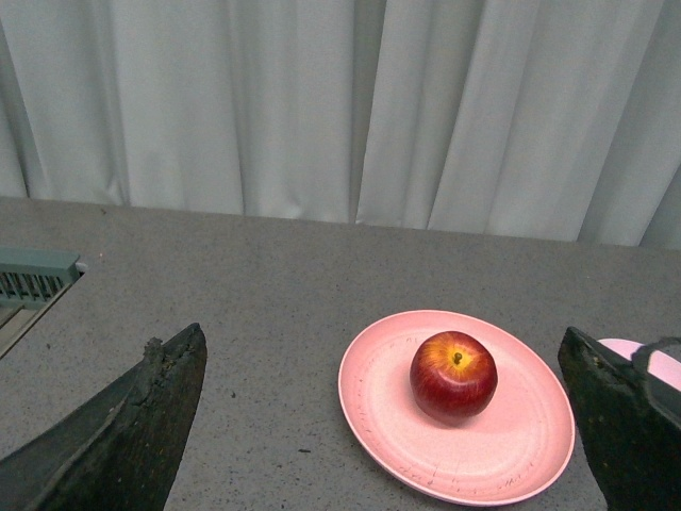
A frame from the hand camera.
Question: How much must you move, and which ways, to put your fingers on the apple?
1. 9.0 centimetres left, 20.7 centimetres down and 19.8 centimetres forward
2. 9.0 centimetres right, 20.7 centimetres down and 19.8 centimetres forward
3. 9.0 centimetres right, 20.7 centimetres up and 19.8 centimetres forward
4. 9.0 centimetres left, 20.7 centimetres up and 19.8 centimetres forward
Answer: 2.

